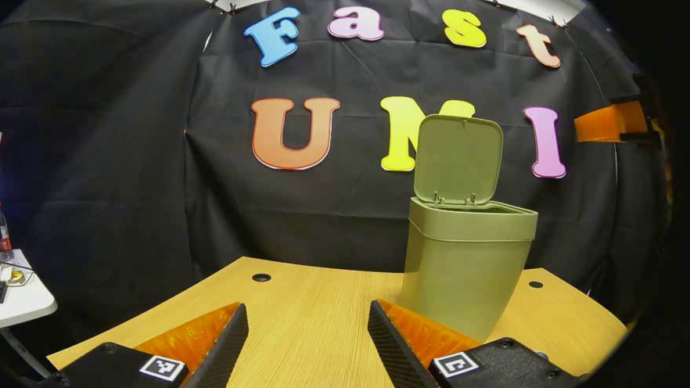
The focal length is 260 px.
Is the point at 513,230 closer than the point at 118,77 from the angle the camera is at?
Yes

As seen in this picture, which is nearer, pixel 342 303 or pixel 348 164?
pixel 342 303

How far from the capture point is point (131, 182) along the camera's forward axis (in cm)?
54.2

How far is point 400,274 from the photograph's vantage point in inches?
25.79

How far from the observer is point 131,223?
0.55 meters

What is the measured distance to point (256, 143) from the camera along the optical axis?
2.553 feet

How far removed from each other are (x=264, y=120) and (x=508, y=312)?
94.8cm

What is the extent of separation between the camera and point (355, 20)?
2.502 ft

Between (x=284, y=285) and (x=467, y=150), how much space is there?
537 millimetres

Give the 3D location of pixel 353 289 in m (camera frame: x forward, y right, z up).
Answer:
(0.560, 0.025, -0.260)

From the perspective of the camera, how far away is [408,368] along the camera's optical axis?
0.08 metres

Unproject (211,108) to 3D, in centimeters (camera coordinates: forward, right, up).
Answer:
(74.5, -45.8, 35.3)

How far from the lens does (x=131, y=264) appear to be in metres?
0.54

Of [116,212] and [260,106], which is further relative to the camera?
[260,106]

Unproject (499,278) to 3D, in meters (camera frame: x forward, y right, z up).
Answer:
(0.304, 0.238, -0.138)

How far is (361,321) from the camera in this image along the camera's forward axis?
43.2cm

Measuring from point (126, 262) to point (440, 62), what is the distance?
1302 millimetres

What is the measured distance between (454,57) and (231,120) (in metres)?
0.85

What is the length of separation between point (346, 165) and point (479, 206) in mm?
444

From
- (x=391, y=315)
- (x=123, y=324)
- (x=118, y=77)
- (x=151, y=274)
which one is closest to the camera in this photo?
(x=391, y=315)

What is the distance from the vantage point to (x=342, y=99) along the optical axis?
799 mm

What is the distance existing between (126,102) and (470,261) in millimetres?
946

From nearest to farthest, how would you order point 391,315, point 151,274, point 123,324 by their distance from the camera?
point 391,315 → point 123,324 → point 151,274
